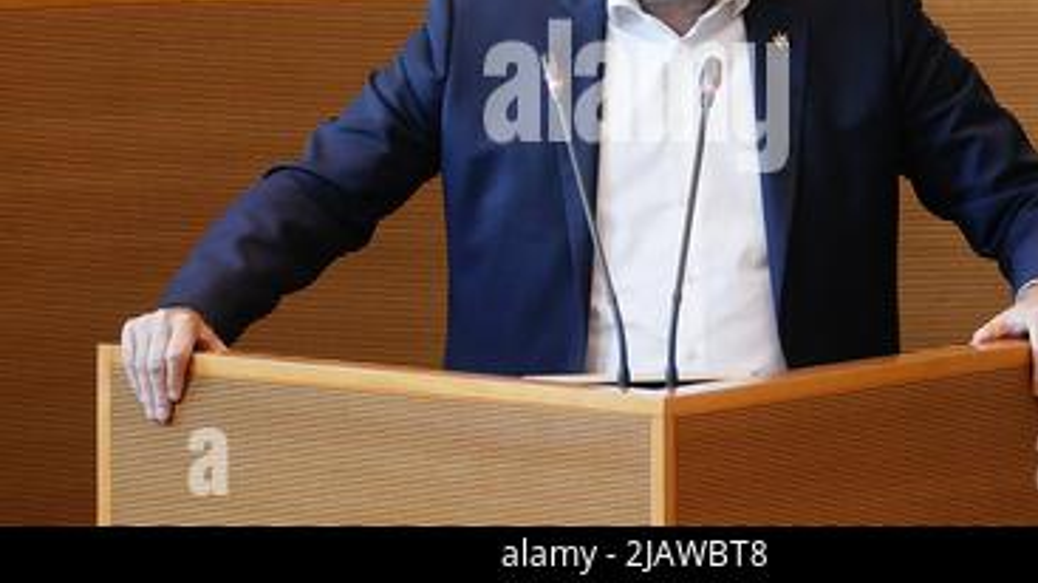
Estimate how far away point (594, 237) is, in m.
6.137
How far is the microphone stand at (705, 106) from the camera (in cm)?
559.2
